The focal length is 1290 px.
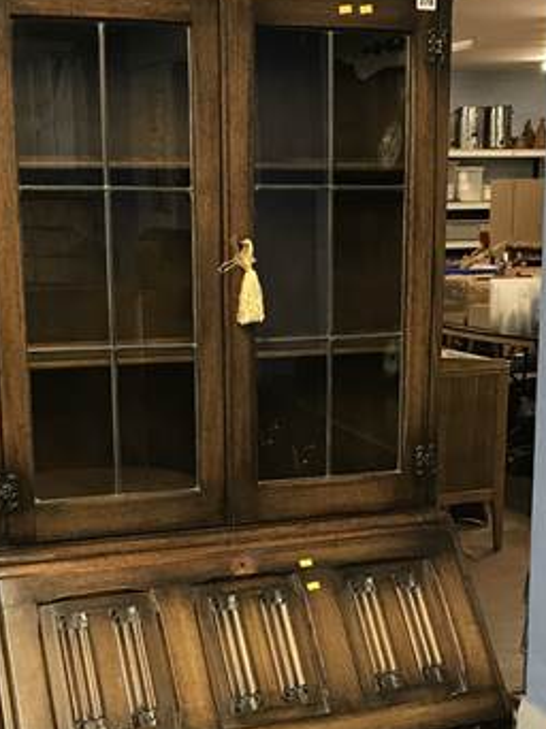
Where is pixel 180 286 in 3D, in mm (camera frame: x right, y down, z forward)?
(-156, -128, 2203)

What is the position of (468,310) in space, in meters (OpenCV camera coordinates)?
(1.12, -0.30, 7.50)

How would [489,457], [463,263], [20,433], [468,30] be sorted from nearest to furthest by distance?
[20,433] → [489,457] → [468,30] → [463,263]

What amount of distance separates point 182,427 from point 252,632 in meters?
0.37

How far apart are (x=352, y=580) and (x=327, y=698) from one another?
221mm

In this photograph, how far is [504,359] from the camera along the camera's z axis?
612cm

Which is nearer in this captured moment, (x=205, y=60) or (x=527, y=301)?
(x=205, y=60)

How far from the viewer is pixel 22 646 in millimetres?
1996

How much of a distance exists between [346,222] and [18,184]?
0.59m

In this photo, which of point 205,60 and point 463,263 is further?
point 463,263

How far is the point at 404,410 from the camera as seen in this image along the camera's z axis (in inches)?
91.9

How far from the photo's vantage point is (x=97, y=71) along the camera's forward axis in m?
2.13

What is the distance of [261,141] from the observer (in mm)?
2249

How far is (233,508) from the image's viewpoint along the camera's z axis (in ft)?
7.29

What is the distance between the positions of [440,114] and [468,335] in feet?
15.5

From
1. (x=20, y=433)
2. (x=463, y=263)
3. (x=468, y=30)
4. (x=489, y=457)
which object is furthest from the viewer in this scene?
(x=463, y=263)

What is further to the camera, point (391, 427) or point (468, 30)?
point (468, 30)

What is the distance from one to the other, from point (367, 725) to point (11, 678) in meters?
0.59

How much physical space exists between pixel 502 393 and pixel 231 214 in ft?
12.2

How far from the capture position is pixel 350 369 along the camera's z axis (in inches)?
92.2

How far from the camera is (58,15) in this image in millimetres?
2049

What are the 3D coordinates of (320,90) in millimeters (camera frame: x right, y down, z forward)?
(82, -464, 2282)

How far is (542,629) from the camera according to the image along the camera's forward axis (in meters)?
3.70
